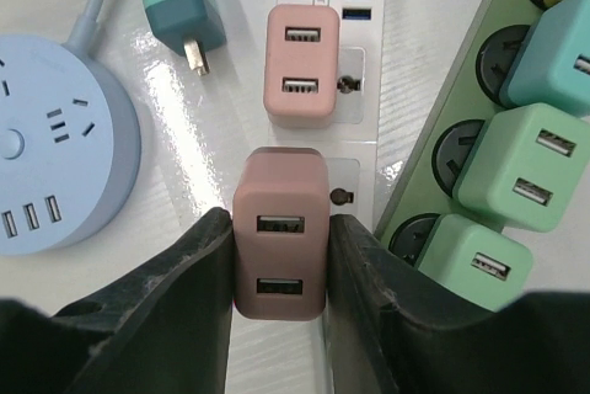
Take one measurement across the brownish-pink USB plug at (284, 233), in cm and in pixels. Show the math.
Actual size ~ 2.5 cm
Edge pixels: (234, 233), (328, 233)
Size in the image = 328 - 234 = 94 px
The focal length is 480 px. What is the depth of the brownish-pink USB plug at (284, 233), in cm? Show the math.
Depth = focal length * actual size / size in the image = 480 * 2.5 / 94 = 12.8 cm
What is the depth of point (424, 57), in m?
0.24
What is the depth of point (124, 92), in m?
0.25
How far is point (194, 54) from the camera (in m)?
0.22
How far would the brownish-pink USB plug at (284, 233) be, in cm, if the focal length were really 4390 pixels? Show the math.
Depth = focal length * actual size / size in the image = 4390 * 2.5 / 94 = 116.8 cm
